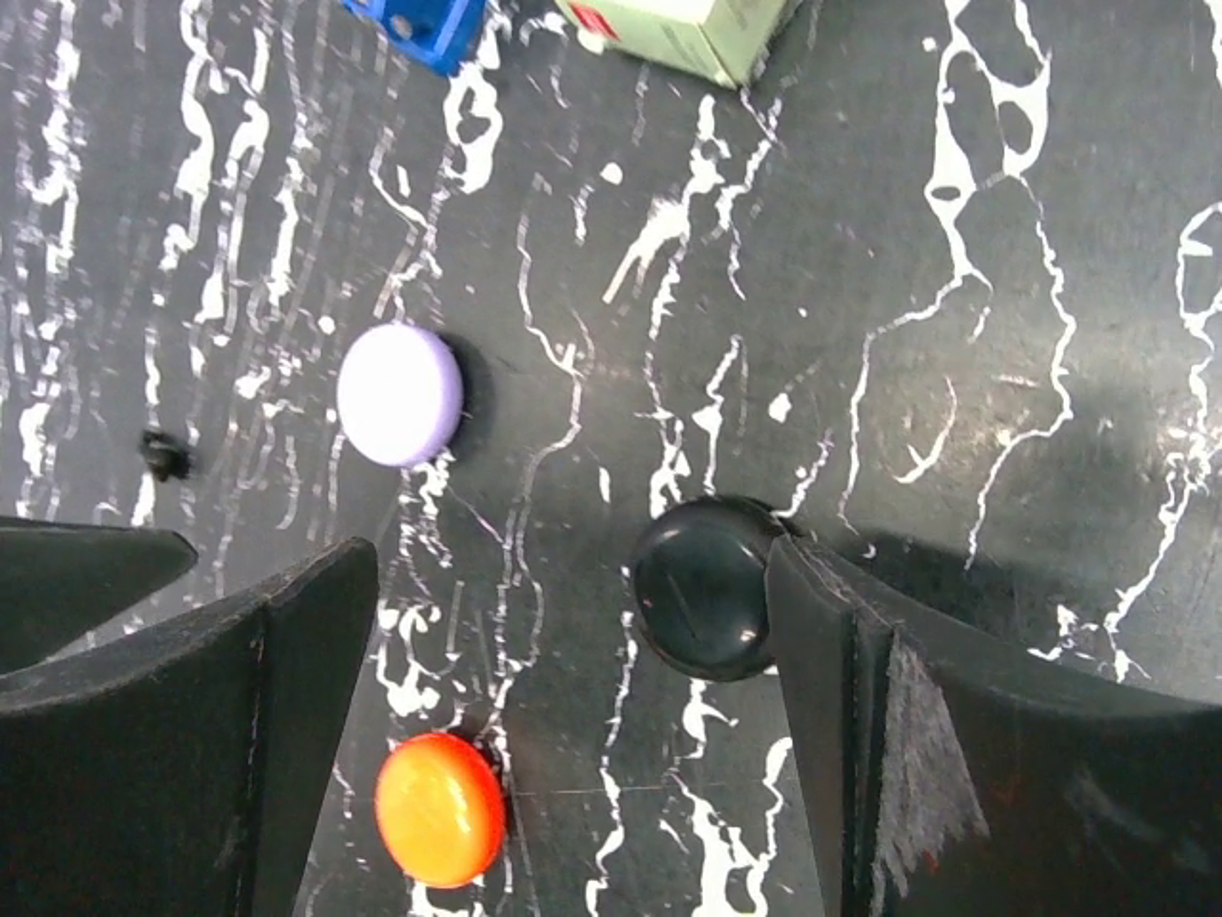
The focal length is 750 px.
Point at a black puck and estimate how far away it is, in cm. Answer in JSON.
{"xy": [705, 587], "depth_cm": 19.3}
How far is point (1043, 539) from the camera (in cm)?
17.2
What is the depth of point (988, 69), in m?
0.178
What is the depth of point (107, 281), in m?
0.385
